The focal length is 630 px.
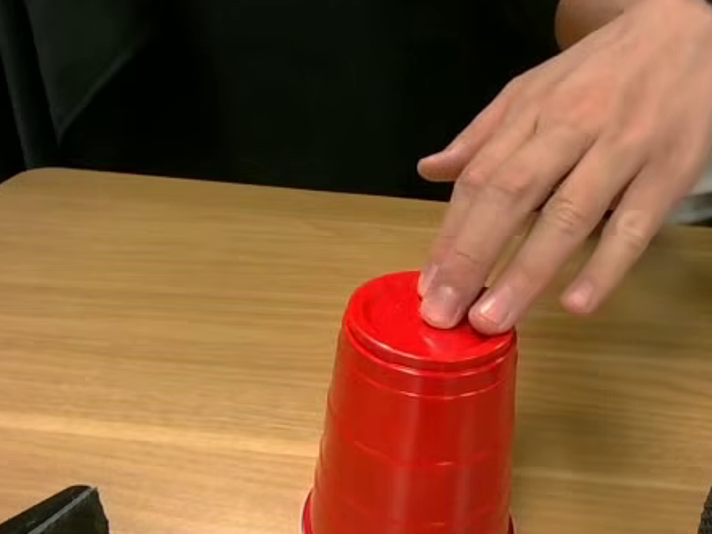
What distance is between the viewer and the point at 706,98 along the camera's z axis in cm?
23.7

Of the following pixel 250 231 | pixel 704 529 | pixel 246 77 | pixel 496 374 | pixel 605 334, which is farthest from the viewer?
pixel 246 77

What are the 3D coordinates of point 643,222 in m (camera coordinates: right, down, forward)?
(0.103, -0.016, 0.218)

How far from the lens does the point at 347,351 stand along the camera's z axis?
8.60 inches

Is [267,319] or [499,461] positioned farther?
[267,319]

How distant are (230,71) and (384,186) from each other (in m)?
0.196

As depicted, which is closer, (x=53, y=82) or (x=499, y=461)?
(x=499, y=461)

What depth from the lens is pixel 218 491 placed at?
291 mm

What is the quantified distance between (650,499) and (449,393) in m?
0.159

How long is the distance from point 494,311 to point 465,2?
1.545ft

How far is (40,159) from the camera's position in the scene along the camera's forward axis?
72.8cm

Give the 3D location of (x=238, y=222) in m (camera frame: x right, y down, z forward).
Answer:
(-0.102, -0.038, 0.559)

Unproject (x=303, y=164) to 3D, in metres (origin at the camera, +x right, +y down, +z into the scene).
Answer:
(-0.055, -0.110, 0.694)

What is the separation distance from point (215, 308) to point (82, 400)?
111 mm

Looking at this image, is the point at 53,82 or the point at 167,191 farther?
the point at 53,82

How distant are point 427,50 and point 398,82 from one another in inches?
1.64

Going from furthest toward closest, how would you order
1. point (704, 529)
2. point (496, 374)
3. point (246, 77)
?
point (246, 77) → point (496, 374) → point (704, 529)

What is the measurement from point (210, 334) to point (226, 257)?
10.9 cm

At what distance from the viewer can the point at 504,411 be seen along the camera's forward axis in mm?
221

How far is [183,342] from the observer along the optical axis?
397 millimetres

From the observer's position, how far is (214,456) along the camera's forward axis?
31.1cm

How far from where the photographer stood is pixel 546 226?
214 mm

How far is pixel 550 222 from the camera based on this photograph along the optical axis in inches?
8.41
